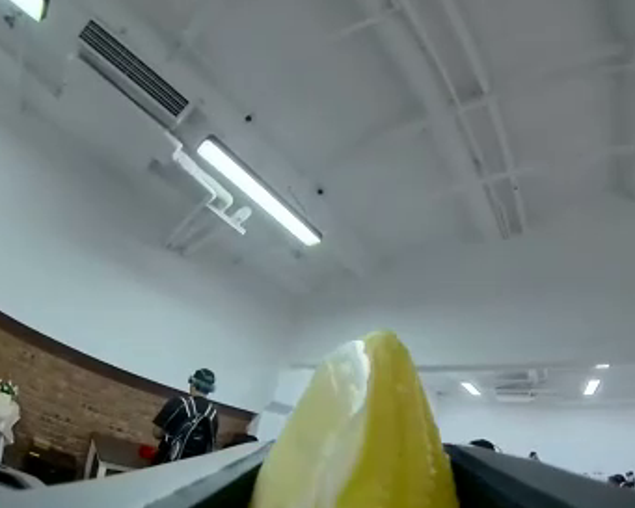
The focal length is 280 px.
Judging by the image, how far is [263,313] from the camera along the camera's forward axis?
3.645 meters

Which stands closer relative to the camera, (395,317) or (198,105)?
(198,105)

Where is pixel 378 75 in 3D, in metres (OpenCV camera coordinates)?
(0.371, -1.231, 1.794)

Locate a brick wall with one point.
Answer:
(51,393)

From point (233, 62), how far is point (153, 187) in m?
1.594

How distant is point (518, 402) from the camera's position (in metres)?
4.867

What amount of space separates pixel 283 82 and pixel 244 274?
90.09 inches

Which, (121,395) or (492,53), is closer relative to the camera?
(492,53)

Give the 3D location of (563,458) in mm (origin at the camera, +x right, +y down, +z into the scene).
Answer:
(5019, 4147, 3496)

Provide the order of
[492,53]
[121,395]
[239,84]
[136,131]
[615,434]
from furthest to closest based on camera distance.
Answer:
[615,434] > [121,395] > [239,84] > [136,131] > [492,53]

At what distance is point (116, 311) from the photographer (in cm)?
251.8

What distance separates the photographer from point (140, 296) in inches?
106.62

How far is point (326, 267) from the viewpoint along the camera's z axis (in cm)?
352.8

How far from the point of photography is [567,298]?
65.99 inches

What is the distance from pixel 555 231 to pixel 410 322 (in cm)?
163.0

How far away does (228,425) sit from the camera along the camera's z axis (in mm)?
3026

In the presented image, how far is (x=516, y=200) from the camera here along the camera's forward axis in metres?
1.978

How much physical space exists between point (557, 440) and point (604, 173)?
228.78 inches
